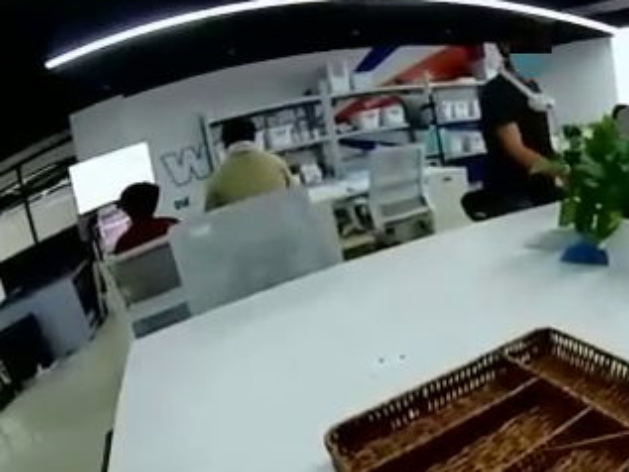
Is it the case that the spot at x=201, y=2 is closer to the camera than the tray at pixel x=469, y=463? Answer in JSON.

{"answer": false}

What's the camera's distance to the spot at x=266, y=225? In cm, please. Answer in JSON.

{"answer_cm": 125.3}

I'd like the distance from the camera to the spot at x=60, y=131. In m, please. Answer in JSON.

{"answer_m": 4.293}

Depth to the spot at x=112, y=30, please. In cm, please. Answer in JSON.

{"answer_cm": 357.3}

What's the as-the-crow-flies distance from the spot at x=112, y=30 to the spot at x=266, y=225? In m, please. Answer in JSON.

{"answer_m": 3.731}

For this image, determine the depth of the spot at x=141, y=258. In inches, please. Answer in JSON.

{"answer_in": 70.8}

